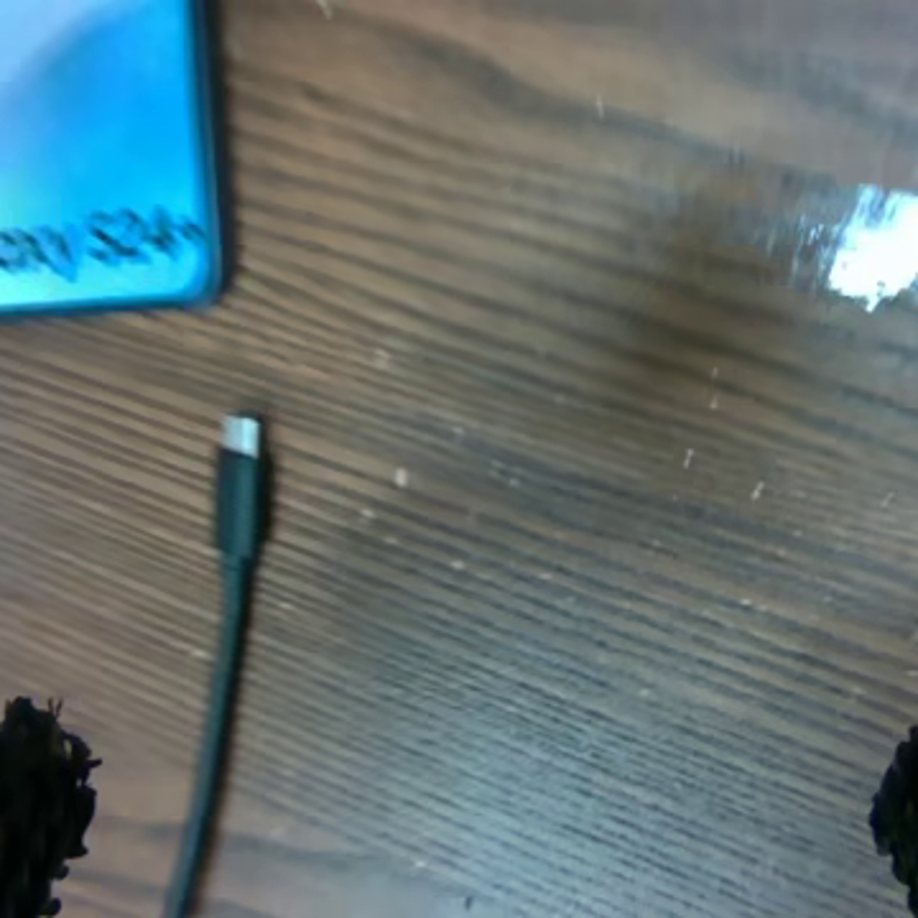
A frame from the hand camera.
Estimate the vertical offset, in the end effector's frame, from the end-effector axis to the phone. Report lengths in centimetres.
up: 6.9
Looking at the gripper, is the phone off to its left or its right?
left
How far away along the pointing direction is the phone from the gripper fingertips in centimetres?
9.9
